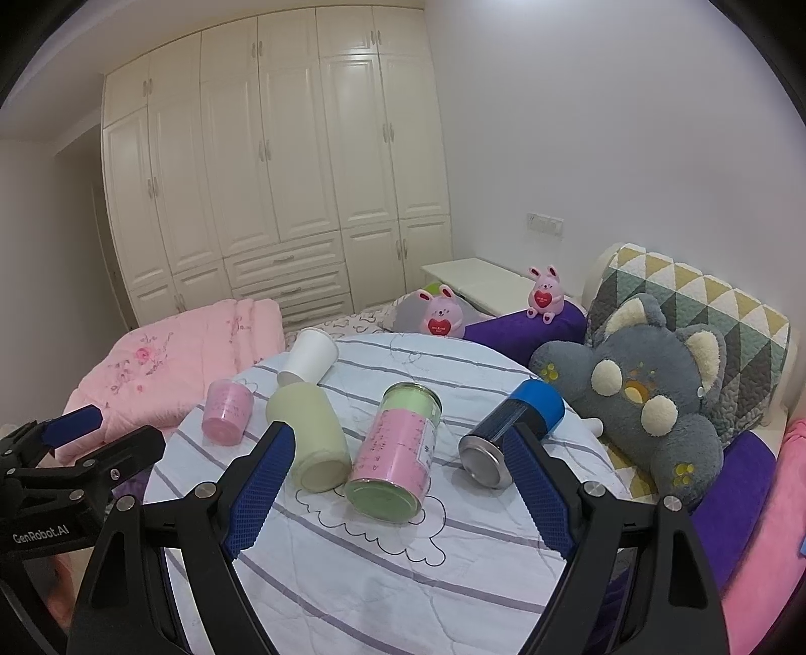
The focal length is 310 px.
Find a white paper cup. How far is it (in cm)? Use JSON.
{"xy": [308, 356], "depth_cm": 42.7}
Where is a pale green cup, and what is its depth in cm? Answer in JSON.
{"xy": [315, 441], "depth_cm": 27.4}
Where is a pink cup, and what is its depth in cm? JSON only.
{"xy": [228, 412], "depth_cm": 34.0}
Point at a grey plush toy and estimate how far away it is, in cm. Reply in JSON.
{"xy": [650, 388], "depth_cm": 53.7}
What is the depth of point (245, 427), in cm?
36.3
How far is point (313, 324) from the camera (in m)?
2.113
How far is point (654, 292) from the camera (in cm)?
64.0
